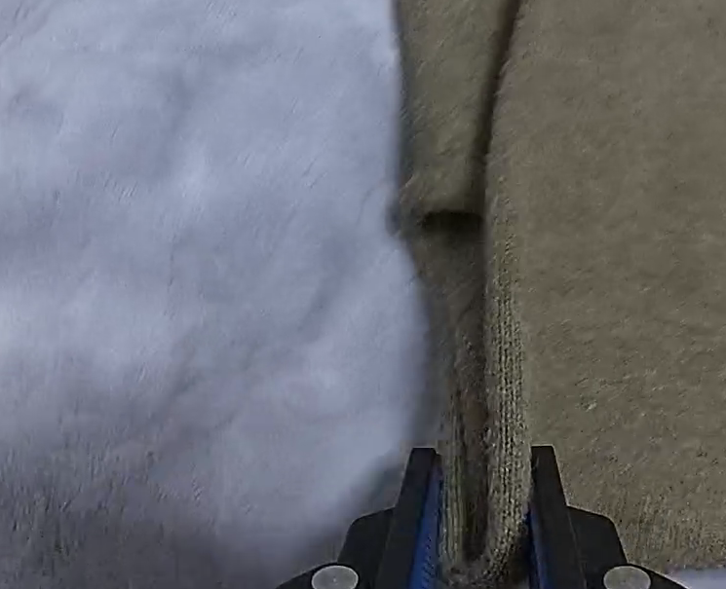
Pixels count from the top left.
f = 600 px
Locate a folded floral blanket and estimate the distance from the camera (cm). Not in view.
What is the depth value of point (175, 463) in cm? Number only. 11.1
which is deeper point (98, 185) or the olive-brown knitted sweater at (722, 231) olive-brown knitted sweater at (722, 231)
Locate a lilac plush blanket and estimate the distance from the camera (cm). (40, 133), 11.9 centimetres
